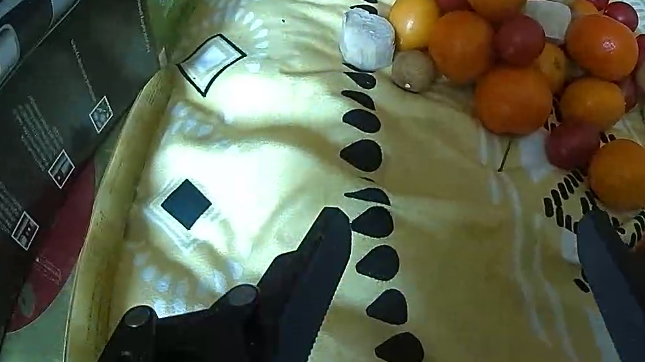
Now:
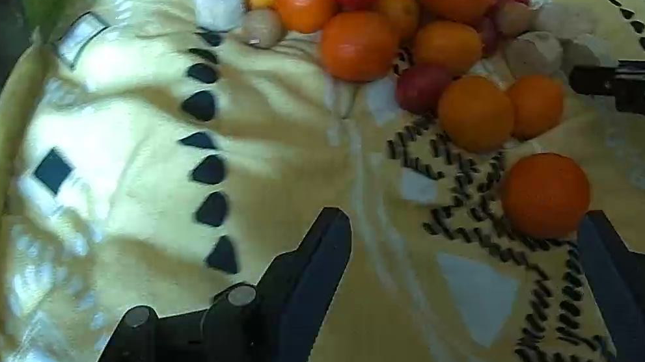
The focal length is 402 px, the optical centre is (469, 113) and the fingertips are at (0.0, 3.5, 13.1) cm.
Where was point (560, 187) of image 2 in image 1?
out of view
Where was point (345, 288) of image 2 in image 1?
[504, 341]
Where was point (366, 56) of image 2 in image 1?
[524, 113]
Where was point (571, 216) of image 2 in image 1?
out of view
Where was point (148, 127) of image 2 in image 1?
[306, 175]
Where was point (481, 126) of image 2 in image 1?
[628, 188]
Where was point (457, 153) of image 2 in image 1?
[603, 211]
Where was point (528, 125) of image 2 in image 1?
out of view
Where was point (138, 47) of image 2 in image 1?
[286, 85]
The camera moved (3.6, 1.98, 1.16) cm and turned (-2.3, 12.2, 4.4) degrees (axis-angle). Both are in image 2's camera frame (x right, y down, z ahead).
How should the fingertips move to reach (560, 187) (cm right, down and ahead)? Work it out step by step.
Same point in image 1: out of view, so can't triangulate
Depth ≈ 17.4 cm
Right of the camera ≈ 4.1 cm
Down from the camera ≈ 3.3 cm
Offset = (right, down, depth) - fingertips = (4.1, 3.3, 17.4) - (0.0, 3.5, 13.1) = (4.1, -0.2, 4.3) cm
Between the fingers? no
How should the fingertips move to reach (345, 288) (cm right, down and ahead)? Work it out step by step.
Same point in image 1: (504, 341)
Lens distortion: too large to triangulate
Depth ≈ 13.3 cm
Right of the camera ≈ -4.5 cm
Down from the camera ≈ 6.5 cm
Offset = (right, down, depth) - fingertips = (-4.5, 6.5, 13.3) - (0.0, 3.5, 13.1) = (-4.5, 3.0, 0.2) cm
Between the fingers? no
